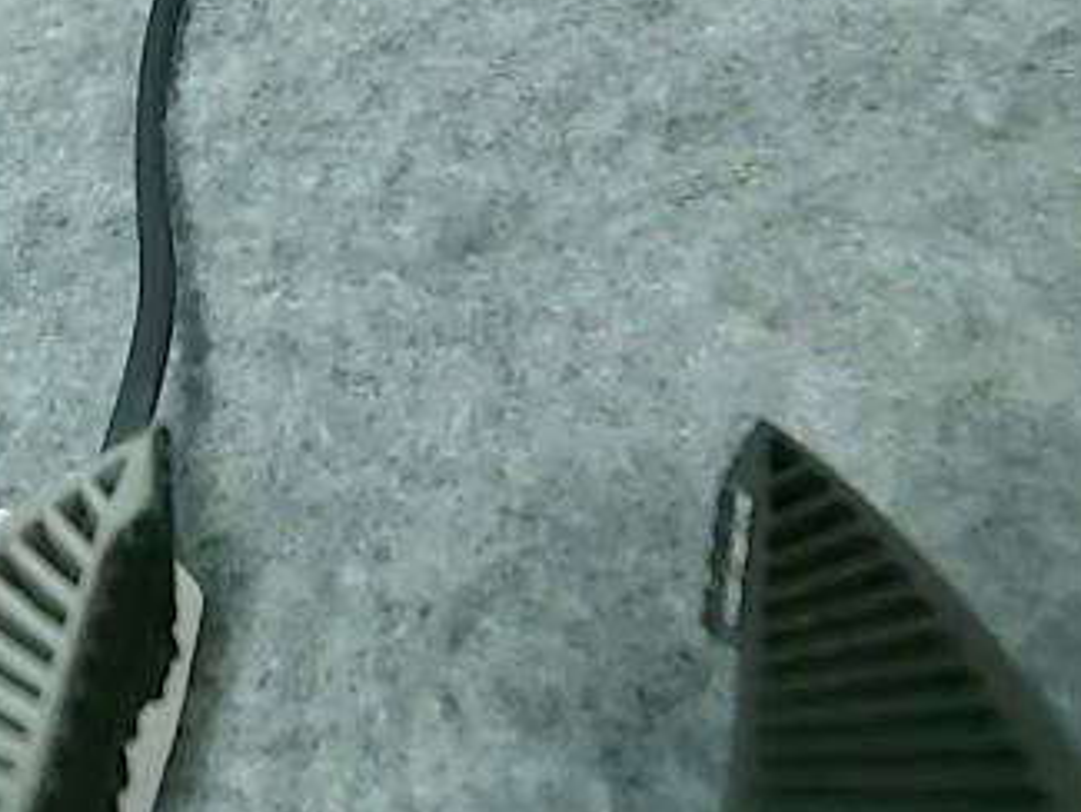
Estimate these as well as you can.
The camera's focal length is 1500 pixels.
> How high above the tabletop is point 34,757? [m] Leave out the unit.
0.094
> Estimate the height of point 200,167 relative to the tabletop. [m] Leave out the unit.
0.000
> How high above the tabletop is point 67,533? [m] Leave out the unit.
0.082
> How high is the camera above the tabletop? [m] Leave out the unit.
0.177
